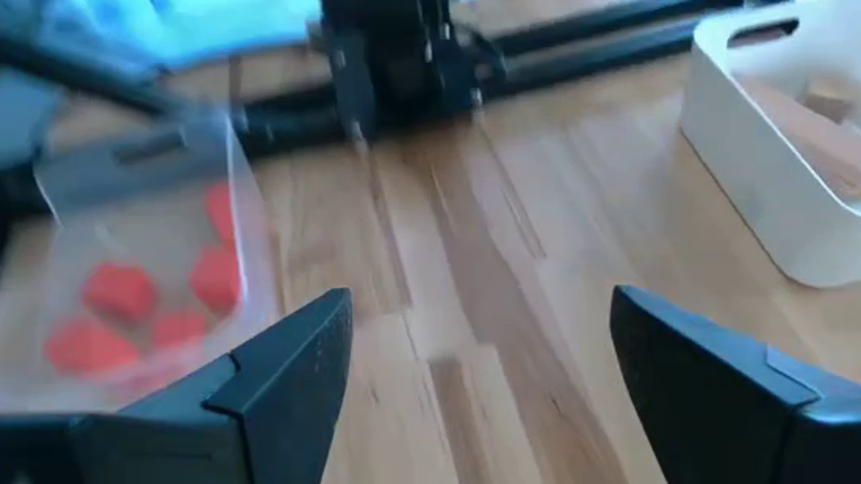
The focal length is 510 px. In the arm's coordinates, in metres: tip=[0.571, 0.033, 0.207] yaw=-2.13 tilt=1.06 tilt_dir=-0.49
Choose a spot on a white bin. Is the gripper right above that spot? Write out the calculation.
White bin: pixel (838, 242)
Where the gripper would land: below the image
Error right in the image ≈ 0.198 m
Error up in the image ≈ 0.116 m
Image right, in the arm's axes = (cos(yaw), sin(yaw)) = (cos(-2.13), sin(-2.13)) = (-0.531, -0.848)
Image up, in the arm's axes = (-sin(yaw), cos(yaw)) = (0.848, -0.531)
Move = error right × image right + error up × image up = 0.198 × (-0.531, -0.848) + 0.116 × (0.848, -0.531) = (-0.007, -0.230) m
Goal = tip + move = (0.571, 0.033) + (-0.007, -0.230) = (0.564, -0.197) m
Length of the move = √((-0.007)² + (-0.230)²) = 0.230 m
Lined up (within 0.02 m)? 0.230 ≥ 0.02, so no
